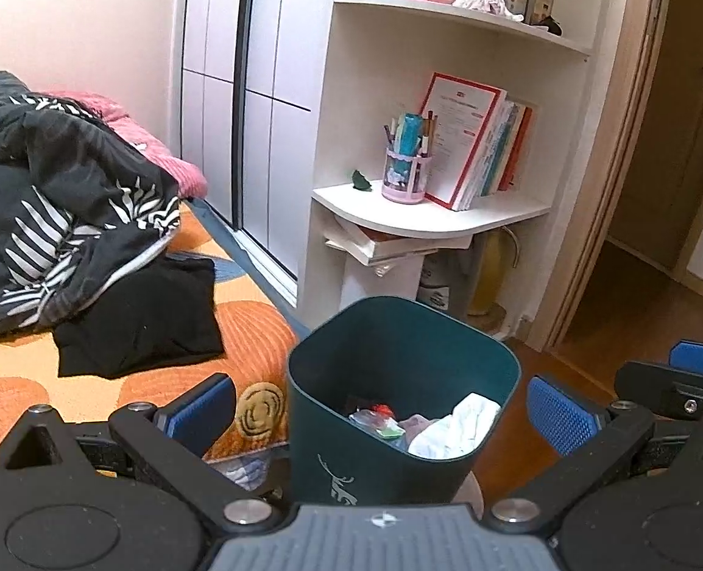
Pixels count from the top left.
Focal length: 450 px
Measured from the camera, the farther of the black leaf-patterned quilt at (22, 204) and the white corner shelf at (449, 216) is the white corner shelf.
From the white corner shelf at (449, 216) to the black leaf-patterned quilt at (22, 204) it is 78.6 cm.
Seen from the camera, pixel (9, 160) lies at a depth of 52.0 cm.
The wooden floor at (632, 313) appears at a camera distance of 148.5 cm.
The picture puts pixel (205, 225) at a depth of 80.8 cm.
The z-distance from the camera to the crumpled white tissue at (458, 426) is 50.1 cm.
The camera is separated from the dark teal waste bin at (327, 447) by 44.8 cm.
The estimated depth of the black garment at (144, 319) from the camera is 52.0 cm.
